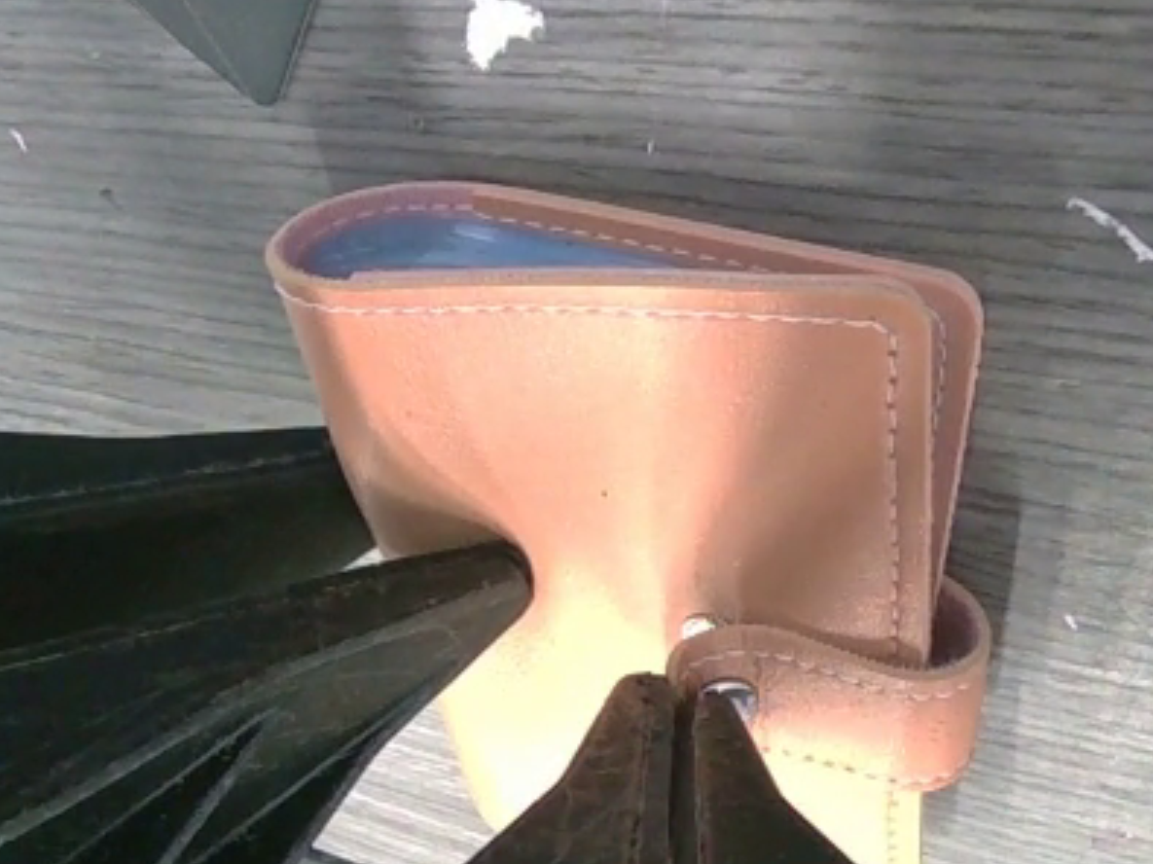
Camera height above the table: 11.1 centimetres
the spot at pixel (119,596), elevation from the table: 4.6 centimetres
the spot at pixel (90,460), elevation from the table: 4.0 centimetres
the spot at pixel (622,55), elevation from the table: 0.0 centimetres
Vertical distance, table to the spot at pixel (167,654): 5.7 centimetres
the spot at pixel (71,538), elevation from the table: 4.8 centimetres
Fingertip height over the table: 2.6 centimetres
